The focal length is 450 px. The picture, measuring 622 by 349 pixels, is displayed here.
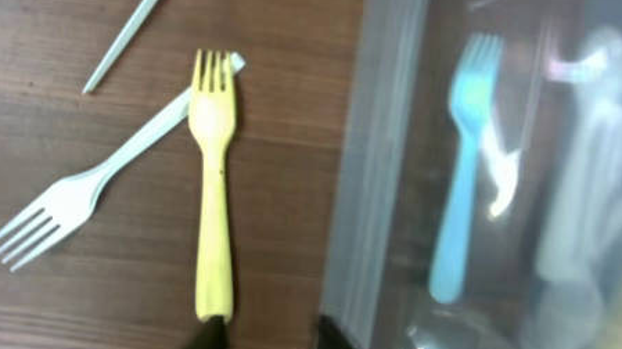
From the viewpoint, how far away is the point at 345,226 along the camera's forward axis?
0.273m

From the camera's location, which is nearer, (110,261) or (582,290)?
(110,261)

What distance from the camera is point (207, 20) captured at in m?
0.248

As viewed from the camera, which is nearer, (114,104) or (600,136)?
(114,104)

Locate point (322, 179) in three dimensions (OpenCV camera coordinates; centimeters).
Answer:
(0.6, 0.3, 26.8)

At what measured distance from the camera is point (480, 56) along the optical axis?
0.905 feet

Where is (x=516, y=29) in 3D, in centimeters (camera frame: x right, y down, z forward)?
(12.2, -8.6, 27.8)

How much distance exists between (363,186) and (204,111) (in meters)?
0.103

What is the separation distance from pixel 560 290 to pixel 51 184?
1.035 ft

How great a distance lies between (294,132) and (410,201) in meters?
0.083

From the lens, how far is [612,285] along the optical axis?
0.301m

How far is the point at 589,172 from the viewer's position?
0.952ft

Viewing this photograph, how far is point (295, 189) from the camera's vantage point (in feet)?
0.872

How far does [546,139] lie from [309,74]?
0.497 feet

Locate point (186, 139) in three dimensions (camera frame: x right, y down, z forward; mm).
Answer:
(-71, -20, 252)

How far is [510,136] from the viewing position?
284 mm

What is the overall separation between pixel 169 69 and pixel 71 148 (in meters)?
0.071

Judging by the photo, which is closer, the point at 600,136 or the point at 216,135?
the point at 216,135

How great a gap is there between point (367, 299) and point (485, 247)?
3.18 inches

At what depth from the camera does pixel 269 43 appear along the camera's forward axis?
0.255 meters

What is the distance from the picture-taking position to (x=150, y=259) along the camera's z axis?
255 millimetres
